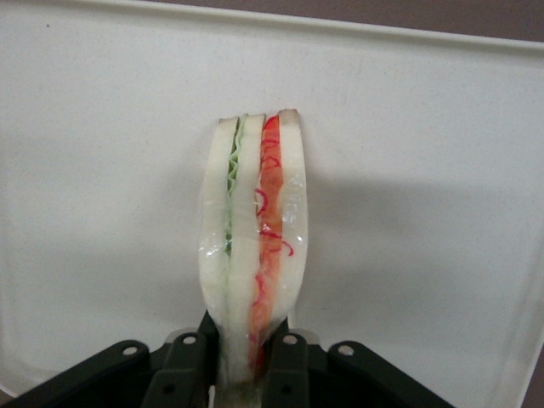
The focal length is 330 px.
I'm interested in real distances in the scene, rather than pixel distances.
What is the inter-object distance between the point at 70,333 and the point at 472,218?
0.933 ft

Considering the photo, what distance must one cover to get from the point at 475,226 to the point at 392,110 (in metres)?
0.092

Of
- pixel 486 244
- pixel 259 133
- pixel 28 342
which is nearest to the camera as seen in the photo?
pixel 259 133

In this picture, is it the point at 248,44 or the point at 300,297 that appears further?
the point at 300,297

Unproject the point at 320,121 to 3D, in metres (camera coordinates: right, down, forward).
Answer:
(0.027, -0.051, 0.194)

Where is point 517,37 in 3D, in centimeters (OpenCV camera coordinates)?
(13.3, -9.4, 18.0)

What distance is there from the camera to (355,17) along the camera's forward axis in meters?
0.180

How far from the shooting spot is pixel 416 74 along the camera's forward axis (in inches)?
7.33

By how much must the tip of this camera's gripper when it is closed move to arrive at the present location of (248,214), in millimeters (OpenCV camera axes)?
(2, -50, -30)

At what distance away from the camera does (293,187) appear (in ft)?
0.459

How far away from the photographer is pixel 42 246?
0.715 feet

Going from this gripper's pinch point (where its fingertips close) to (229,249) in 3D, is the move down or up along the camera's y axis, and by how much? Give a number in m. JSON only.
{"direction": "up", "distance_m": 0.036}

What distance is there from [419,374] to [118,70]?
283mm

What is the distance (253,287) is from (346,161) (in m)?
0.108

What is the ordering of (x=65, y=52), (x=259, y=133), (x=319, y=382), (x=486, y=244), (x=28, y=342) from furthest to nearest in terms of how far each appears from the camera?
1. (x=28, y=342)
2. (x=486, y=244)
3. (x=65, y=52)
4. (x=259, y=133)
5. (x=319, y=382)

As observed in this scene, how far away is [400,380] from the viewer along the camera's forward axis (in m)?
0.095

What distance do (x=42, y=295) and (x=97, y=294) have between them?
3.8 cm

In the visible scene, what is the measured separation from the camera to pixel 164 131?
19.7 cm

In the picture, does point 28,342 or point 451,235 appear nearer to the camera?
point 451,235

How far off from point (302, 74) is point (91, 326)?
0.727 feet

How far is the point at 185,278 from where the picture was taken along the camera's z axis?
8.72 inches

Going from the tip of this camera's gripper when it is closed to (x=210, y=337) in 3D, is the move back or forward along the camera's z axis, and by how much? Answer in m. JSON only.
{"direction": "back", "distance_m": 0.040}

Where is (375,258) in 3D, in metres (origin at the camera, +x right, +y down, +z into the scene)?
(0.066, 0.033, 0.215)

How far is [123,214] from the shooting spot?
21.1 cm

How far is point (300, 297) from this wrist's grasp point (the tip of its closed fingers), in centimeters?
6.7

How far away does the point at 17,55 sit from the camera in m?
0.188
